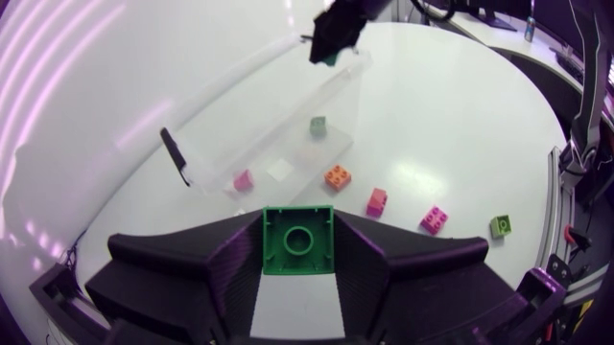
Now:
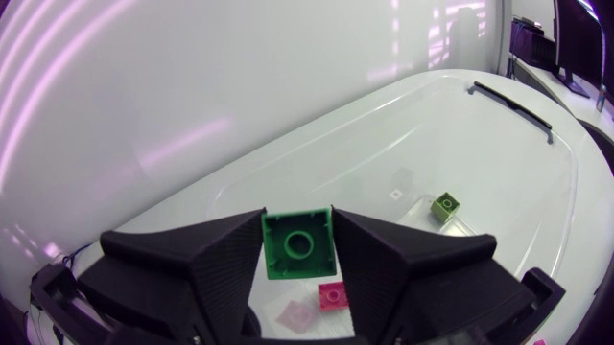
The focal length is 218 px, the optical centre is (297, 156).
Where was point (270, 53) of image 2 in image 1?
[189, 49]
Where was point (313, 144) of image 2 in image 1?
[229, 104]
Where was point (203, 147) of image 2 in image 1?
[156, 123]
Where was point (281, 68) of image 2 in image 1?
[199, 57]
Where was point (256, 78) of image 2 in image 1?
[183, 68]
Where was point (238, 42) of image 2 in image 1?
[167, 47]
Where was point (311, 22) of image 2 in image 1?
[215, 20]
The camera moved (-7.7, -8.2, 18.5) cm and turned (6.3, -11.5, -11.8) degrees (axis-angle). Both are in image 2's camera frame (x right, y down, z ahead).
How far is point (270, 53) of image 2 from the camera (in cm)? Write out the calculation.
In image 1: (189, 49)
Lens distortion: too large to triangulate
Depth ≈ 38.3 cm
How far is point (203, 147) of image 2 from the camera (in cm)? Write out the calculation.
In image 1: (156, 123)
Lens distortion: too large to triangulate
Depth ≈ 41.4 cm
